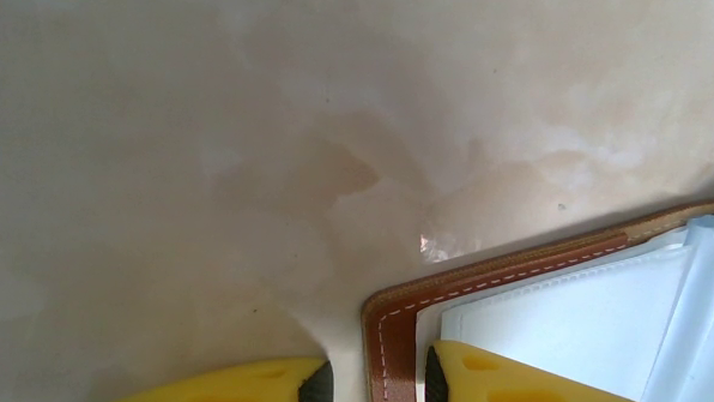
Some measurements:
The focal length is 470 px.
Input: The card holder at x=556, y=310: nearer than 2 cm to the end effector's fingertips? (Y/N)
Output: N.
